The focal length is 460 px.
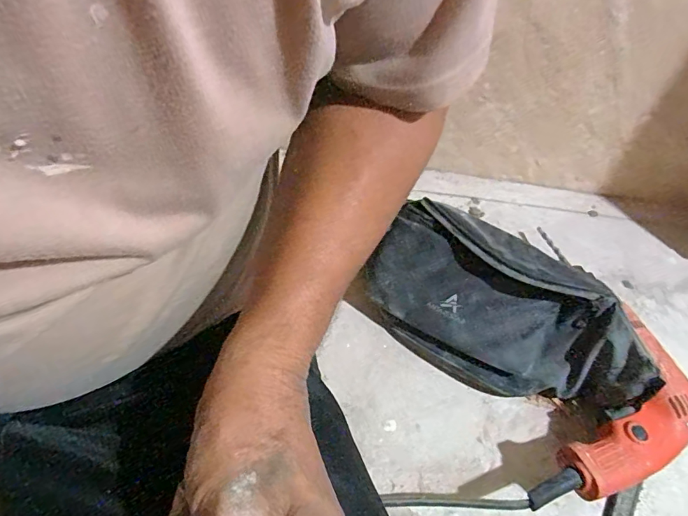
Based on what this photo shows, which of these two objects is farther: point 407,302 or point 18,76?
point 407,302

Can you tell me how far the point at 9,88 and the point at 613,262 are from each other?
62.9 centimetres

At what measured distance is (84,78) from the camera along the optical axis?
16.0 centimetres

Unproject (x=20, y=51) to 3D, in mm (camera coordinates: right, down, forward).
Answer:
(-97, -62, 148)

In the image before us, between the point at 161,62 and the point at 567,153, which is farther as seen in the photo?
the point at 567,153

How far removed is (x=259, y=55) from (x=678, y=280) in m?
0.61

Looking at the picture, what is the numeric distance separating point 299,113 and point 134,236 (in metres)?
0.10

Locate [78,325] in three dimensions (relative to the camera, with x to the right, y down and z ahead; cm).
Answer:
(-13.8, 3.6, 24.1)

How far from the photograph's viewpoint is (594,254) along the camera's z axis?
59.0 cm

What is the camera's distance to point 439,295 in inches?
18.53

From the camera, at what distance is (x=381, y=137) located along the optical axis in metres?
0.29

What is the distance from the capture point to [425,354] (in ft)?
1.59

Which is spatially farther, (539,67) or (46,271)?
(539,67)

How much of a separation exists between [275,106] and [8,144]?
0.10m

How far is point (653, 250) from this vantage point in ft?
1.97

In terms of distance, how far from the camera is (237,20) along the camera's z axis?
0.546 feet

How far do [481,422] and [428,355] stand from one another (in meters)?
0.09

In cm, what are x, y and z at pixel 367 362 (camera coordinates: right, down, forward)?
(2.6, 11.5, 48.7)

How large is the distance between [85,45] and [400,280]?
373mm

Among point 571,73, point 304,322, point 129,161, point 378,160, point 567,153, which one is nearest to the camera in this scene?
point 129,161

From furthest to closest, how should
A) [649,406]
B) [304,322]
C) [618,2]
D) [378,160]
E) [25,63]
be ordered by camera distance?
[618,2]
[649,406]
[378,160]
[304,322]
[25,63]

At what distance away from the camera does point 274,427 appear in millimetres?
204

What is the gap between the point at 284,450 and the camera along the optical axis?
0.20 meters
